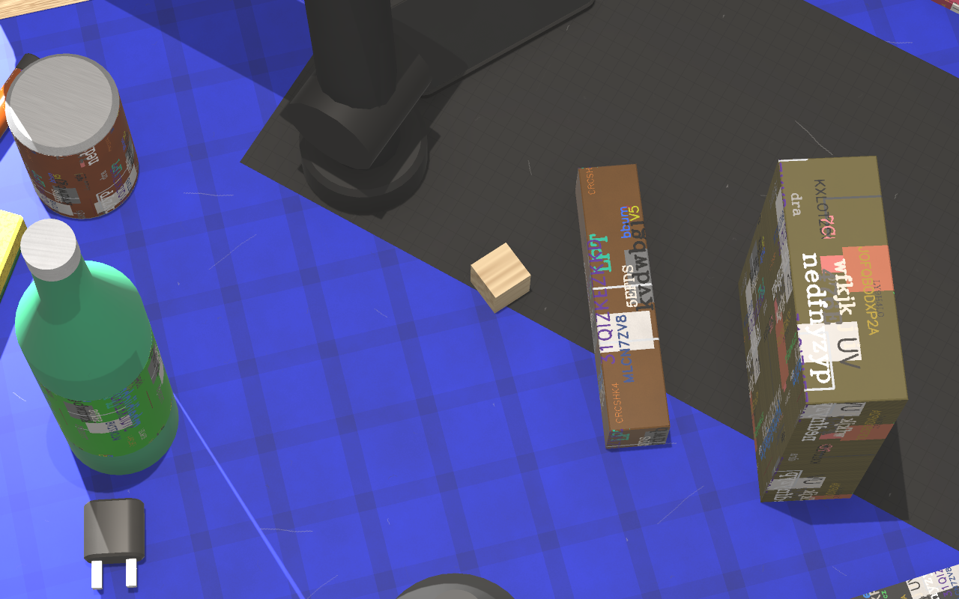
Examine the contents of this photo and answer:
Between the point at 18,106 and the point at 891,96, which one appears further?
the point at 891,96

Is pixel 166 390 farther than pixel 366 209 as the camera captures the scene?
No

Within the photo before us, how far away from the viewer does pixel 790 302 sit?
1343mm

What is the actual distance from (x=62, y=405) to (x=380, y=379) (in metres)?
0.24

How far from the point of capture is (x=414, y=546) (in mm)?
1476

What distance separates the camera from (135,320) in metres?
1.32

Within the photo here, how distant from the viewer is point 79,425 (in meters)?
1.40

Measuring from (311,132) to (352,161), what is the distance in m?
0.03

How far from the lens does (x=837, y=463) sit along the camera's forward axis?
141.6 centimetres

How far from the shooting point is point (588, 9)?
1.62 m

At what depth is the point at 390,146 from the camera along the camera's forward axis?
152.2 cm

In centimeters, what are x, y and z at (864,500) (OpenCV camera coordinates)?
(25.3, 13.3, 149.2)

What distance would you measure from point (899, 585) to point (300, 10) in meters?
0.58

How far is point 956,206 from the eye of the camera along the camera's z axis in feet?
5.16

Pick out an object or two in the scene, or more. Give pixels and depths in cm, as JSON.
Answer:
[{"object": "box", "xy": [820, 329], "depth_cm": 132.1}]

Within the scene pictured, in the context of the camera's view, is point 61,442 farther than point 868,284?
Yes

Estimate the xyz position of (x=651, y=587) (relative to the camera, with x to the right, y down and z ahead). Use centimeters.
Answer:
(11.1, 18.7, 146.9)

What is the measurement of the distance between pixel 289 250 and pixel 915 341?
0.43m
